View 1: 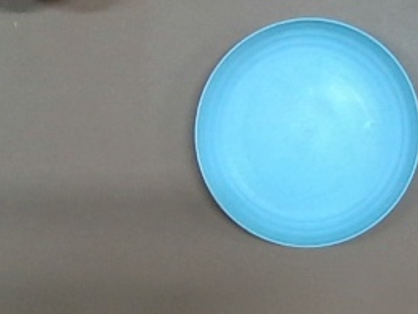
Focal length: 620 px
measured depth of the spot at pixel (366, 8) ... 55.0 cm.
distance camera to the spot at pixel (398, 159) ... 54.6 cm.
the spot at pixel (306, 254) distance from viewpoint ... 56.9 cm.
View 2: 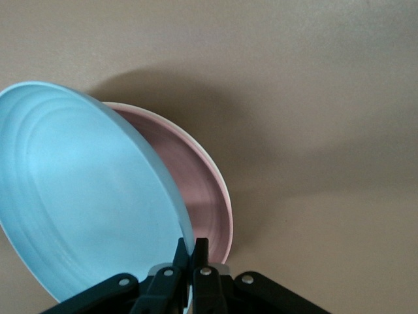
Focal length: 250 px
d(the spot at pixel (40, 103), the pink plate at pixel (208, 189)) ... 13.7 cm.
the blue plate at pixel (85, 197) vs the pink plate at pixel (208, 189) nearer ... The blue plate.
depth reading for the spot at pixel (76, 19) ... 19.7 cm.
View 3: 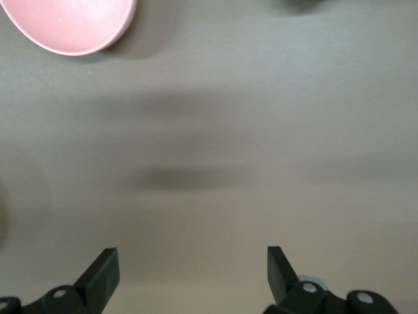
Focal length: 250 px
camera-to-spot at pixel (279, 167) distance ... 32.6 cm.
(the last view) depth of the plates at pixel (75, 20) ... 28.1 cm.
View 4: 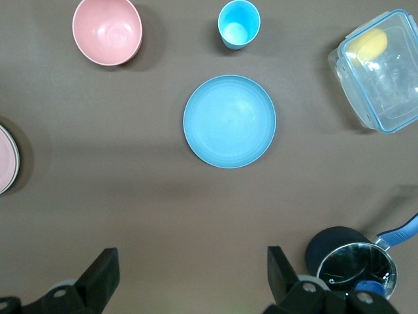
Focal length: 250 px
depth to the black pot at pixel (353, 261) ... 54.2 cm.
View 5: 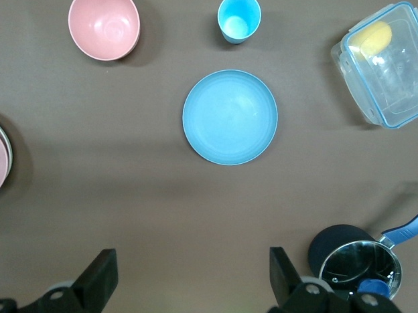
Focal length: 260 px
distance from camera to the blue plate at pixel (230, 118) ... 55.8 cm.
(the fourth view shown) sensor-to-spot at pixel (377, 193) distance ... 58.7 cm.
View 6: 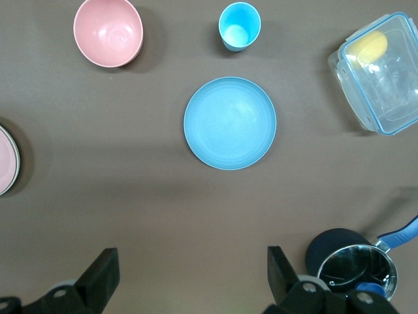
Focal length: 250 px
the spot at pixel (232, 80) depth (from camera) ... 53.8 cm.
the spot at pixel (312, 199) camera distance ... 59.2 cm.
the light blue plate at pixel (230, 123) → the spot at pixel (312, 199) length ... 26.5 cm.
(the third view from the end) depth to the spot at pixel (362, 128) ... 56.2 cm.
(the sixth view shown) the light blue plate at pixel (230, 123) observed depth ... 55.9 cm.
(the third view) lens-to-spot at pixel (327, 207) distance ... 34.0 cm.
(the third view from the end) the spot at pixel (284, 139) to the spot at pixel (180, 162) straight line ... 24.0 cm.
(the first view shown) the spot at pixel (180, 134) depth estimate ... 57.5 cm.
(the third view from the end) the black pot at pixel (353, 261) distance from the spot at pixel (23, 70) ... 83.2 cm.
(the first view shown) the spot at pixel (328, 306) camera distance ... 57.0 cm.
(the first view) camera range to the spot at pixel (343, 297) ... 56.8 cm.
